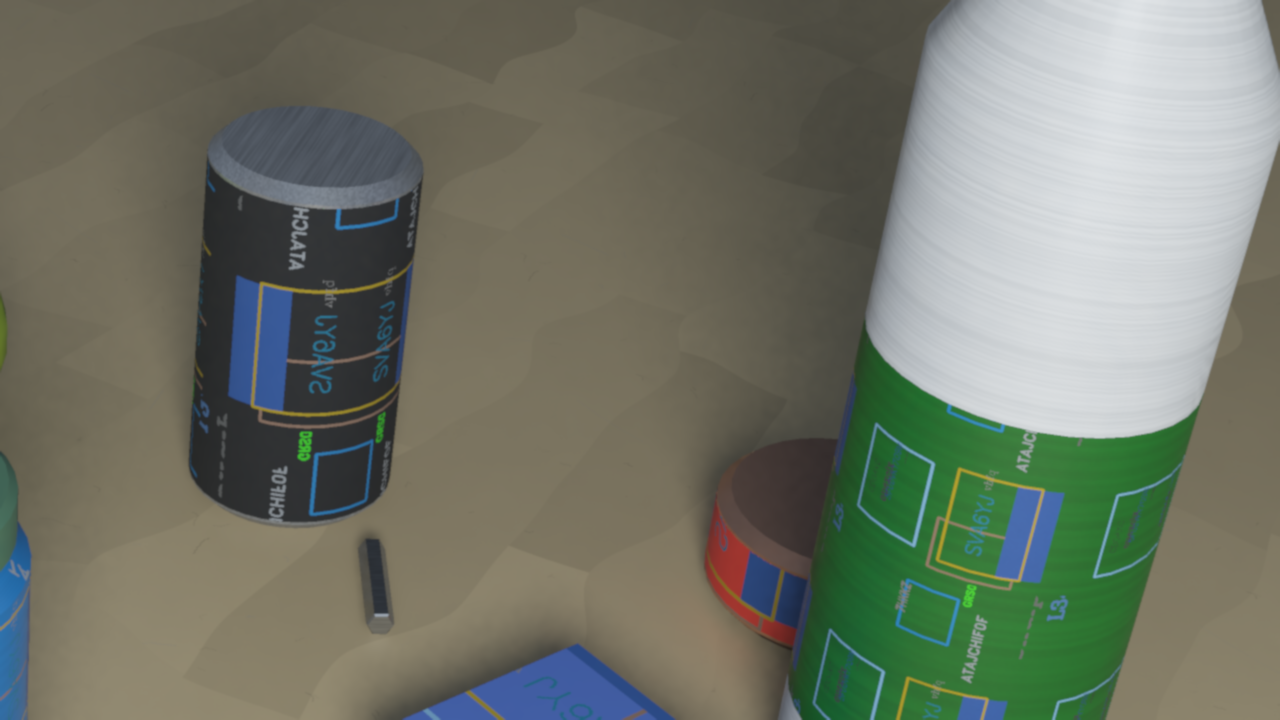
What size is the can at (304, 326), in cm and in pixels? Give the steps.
Real size ~ 13.4 cm
Edge pixels: (292, 527), (318, 107)
Apparent size = sqrt((318 - 292)**2 + (527 - 107)**2) = 421 px
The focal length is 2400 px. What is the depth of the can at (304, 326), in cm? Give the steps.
Distance from the camera = focal length * real size / apparent size = 2400 * 13.4 / 421 = 76.4 cm
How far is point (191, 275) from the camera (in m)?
0.91
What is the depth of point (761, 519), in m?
0.75
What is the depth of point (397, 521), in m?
0.78
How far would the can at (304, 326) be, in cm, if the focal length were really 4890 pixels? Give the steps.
Distance from the camera = focal length * real size / apparent size = 4890 * 13.4 / 421 = 155.6 cm
